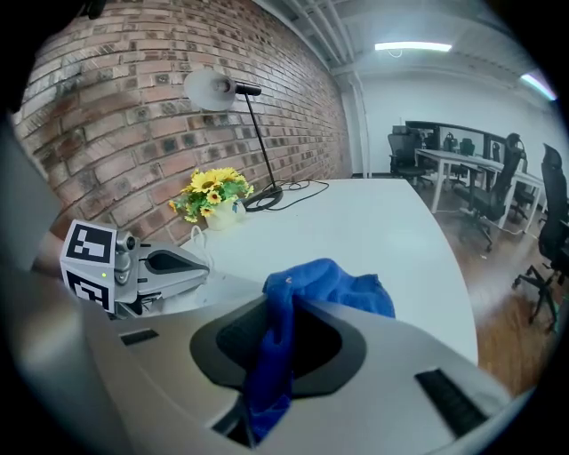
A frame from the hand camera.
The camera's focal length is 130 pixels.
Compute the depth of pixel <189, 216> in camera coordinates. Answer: 34 cm
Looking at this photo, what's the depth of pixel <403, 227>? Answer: 20 cm
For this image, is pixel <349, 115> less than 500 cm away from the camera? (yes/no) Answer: yes
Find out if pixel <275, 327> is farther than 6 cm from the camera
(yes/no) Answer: yes
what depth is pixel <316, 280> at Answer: 10 cm
